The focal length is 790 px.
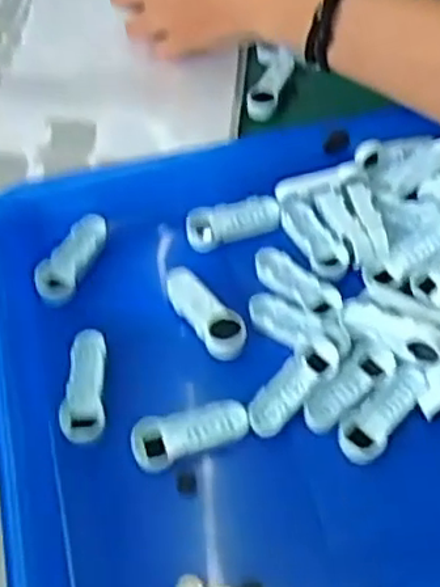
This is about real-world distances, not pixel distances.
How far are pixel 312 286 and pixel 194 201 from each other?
78 millimetres

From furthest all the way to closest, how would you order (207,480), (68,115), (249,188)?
(68,115), (249,188), (207,480)

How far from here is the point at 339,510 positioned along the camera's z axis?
0.337 metres

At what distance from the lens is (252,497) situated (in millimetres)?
339

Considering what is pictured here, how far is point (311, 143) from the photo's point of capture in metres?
0.425

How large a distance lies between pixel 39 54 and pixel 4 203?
6.68 inches

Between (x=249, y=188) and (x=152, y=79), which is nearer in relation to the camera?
(x=249, y=188)

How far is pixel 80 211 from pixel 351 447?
178 mm

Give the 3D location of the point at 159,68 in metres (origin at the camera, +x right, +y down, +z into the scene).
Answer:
(-0.039, -0.145, 0.500)

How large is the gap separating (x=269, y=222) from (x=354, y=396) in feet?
0.352

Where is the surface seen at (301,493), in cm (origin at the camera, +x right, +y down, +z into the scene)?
(3.5, 8.4, 34.1)

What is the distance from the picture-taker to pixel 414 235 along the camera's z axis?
1.313 ft

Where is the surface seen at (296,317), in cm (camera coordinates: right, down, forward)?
(3.6, 1.1, 37.8)

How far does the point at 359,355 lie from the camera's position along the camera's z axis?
1.208 feet

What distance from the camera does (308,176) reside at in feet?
1.381

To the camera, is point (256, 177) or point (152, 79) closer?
point (256, 177)

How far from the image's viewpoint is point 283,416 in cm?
35.1

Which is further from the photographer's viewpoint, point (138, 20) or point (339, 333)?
point (138, 20)

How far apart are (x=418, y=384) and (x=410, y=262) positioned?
2.56 inches

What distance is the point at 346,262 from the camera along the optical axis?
403 mm

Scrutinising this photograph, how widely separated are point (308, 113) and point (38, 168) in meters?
0.181

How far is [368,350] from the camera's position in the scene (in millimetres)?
370

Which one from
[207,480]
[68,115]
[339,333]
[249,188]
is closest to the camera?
[207,480]
